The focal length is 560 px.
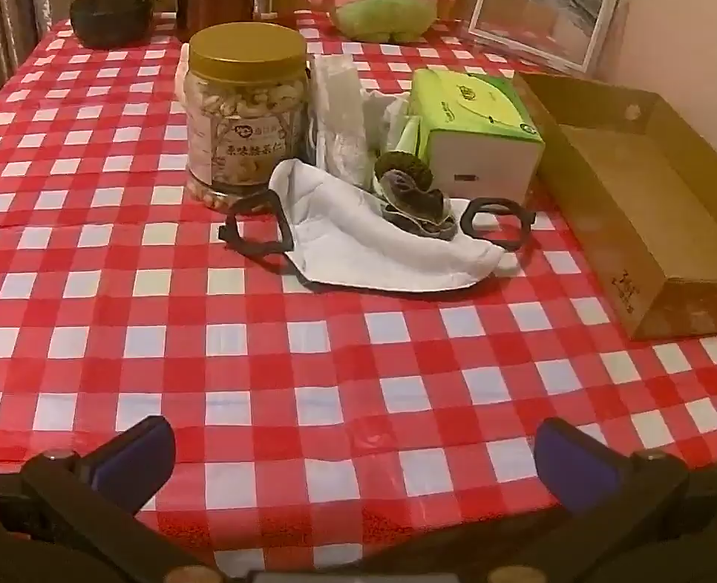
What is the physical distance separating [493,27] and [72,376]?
74.5 cm

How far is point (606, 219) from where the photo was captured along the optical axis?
419 mm

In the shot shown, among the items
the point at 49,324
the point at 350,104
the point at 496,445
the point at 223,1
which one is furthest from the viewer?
the point at 223,1

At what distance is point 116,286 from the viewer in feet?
1.26

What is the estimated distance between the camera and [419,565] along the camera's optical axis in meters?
0.28

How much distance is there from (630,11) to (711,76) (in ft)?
0.69

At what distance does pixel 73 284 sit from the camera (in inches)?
14.90

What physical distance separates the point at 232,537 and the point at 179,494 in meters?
0.04

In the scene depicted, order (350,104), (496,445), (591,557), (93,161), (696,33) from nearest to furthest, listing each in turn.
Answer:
(591,557)
(496,445)
(350,104)
(93,161)
(696,33)

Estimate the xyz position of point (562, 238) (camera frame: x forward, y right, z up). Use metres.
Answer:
(0.474, 0.183, 0.047)

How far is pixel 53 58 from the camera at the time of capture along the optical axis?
646 millimetres

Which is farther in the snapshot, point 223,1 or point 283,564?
point 223,1

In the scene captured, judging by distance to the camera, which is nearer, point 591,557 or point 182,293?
point 591,557

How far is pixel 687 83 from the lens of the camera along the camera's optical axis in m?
0.59

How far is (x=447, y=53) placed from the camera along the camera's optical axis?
29.75 inches

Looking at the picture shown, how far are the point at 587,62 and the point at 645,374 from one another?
54.4 centimetres

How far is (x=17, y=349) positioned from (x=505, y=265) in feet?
1.24

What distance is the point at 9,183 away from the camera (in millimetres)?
454

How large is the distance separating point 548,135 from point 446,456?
1.130 feet

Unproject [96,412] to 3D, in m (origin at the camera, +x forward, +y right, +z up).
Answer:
(0.308, -0.161, -0.074)

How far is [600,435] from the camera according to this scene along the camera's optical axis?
0.33 m

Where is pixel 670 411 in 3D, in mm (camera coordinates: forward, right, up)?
(348, 225, -86)

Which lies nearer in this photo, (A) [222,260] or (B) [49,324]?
(B) [49,324]
